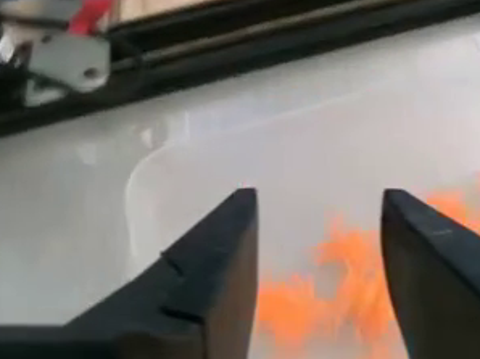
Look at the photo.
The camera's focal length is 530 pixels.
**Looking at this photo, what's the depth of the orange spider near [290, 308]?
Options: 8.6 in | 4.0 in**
8.6 in

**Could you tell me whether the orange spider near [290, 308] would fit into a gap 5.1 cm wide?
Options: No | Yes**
Yes

